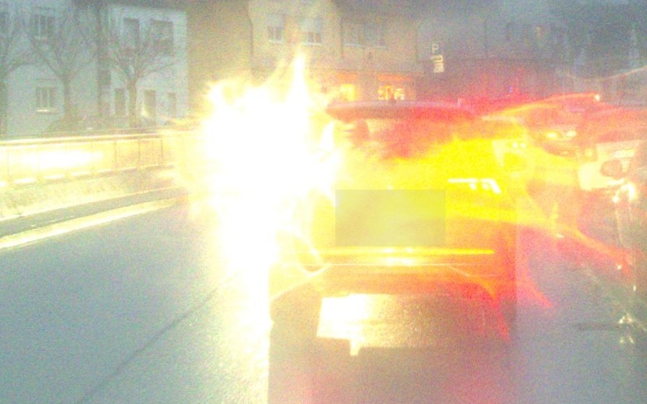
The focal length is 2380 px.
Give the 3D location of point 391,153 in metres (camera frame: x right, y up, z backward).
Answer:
(0.47, 0.33, -16.33)

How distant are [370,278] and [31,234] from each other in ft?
40.4

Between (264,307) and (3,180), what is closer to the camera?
(264,307)

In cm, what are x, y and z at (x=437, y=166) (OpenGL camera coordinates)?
(78, 24, -1627)

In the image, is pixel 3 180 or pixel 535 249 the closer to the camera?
pixel 535 249

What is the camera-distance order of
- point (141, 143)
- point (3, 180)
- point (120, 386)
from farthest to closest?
point (141, 143) → point (3, 180) → point (120, 386)

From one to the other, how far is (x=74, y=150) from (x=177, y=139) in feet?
28.3

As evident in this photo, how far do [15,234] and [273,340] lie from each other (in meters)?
12.3

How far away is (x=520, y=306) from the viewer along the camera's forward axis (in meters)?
16.4

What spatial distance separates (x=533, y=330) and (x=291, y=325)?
1765mm

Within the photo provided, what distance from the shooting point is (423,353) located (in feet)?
52.7

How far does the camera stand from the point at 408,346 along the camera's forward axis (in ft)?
52.5

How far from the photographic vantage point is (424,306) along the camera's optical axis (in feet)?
53.2

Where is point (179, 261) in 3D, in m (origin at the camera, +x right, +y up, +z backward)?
(-0.98, -0.40, -16.23)

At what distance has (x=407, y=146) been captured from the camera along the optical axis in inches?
642

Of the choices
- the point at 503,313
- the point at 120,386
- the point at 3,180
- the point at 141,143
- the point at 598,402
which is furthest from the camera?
the point at 141,143

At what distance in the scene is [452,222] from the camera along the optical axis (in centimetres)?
1631

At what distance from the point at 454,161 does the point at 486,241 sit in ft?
1.92

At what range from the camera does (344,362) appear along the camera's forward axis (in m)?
16.2

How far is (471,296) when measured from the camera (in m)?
16.3

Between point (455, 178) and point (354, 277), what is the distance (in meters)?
0.96

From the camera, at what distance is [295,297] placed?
16.3m

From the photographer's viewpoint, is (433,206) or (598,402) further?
(433,206)
